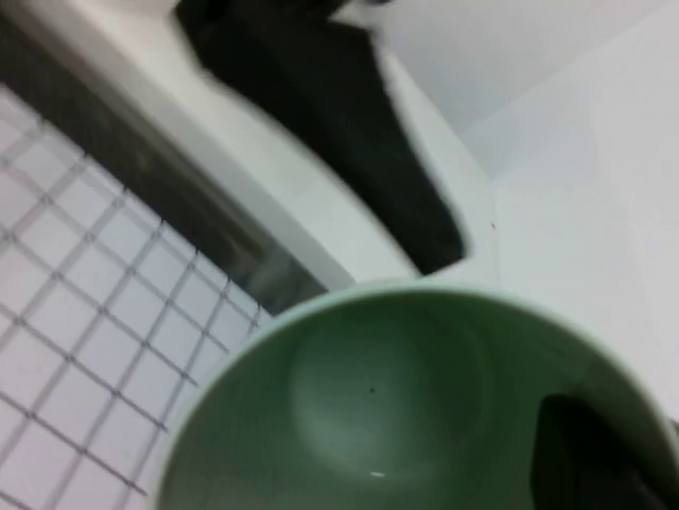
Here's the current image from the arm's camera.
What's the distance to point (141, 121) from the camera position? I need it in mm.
581mm
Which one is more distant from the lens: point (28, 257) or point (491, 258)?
point (491, 258)
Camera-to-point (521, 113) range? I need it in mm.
1224mm
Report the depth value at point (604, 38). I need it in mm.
1156mm
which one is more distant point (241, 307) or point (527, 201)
point (527, 201)
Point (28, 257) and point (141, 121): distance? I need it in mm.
198mm
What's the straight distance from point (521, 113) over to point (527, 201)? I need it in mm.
247mm
